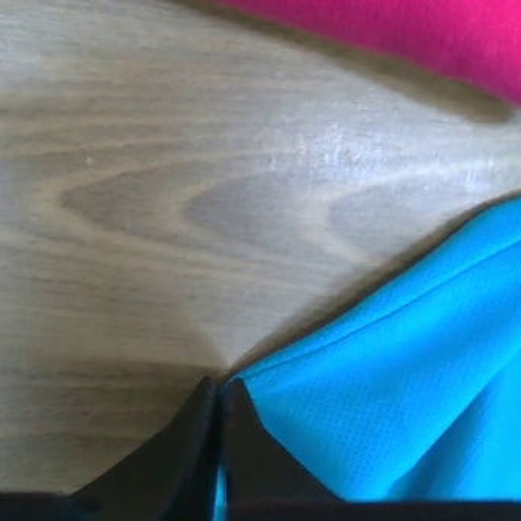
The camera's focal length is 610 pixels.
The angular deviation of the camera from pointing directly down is 19 degrees.
